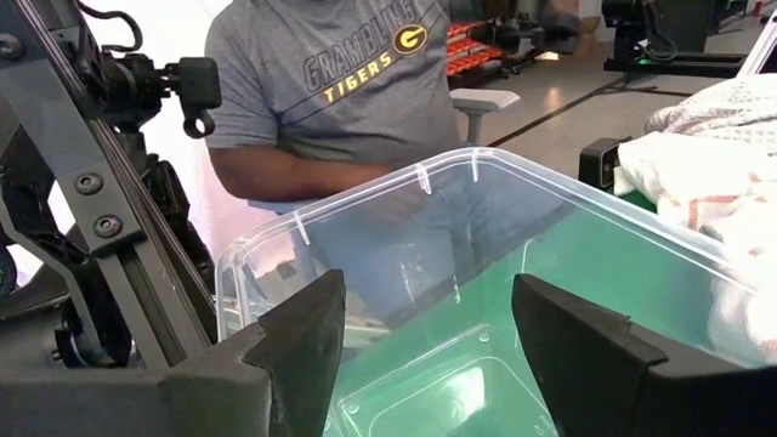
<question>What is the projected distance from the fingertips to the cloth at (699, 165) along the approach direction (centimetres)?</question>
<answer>Approx. 23.3 centimetres.</answer>
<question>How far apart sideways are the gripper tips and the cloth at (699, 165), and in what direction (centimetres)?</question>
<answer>That's 25.7 centimetres to the right.</answer>
